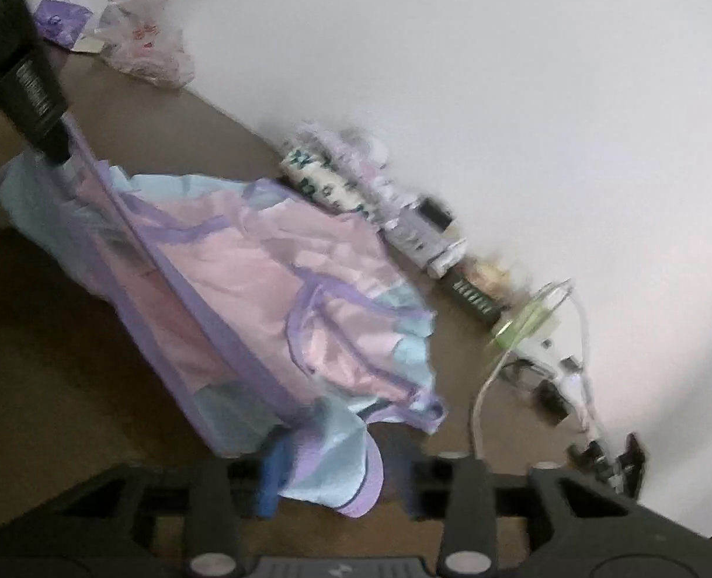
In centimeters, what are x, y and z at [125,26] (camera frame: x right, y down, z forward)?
(-43.3, -52.2, 65.0)

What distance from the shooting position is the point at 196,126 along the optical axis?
594mm

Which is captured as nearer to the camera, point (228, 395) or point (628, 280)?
point (228, 395)

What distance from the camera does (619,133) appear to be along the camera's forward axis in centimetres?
67.6

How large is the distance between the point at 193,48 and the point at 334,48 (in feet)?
1.087

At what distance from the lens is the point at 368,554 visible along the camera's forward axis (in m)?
0.171

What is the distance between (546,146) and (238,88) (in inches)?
24.41

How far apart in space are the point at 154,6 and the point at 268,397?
1015 millimetres

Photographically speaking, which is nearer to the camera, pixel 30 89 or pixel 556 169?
pixel 30 89

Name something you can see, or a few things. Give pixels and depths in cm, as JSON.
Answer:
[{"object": "garment", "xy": [249, 287], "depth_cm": 28.6}]

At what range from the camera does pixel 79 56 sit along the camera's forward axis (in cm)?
57.5

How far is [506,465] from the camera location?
1.076 feet

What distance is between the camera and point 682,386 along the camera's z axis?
2.362ft

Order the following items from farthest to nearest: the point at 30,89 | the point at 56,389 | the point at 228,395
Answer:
the point at 228,395 > the point at 56,389 > the point at 30,89

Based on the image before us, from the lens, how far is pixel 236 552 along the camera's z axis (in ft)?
0.178

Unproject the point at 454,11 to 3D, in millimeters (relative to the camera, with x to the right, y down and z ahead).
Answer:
(189, -537, 704)

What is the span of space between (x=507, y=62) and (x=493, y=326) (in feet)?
1.598

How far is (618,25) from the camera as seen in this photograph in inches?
24.61
